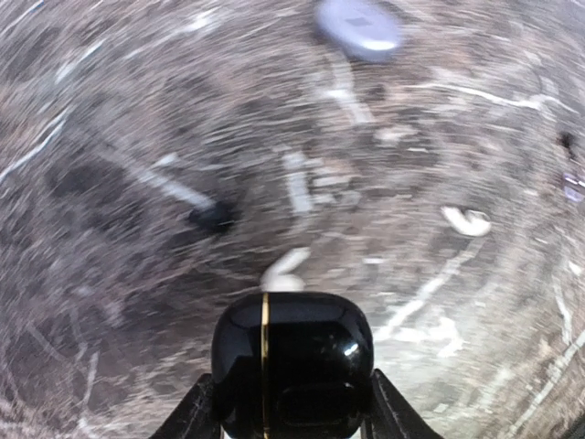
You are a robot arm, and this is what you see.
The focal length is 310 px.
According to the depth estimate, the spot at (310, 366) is 70 mm from the camera.
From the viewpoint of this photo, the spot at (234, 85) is 192 mm away.
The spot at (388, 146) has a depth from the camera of 195 mm.
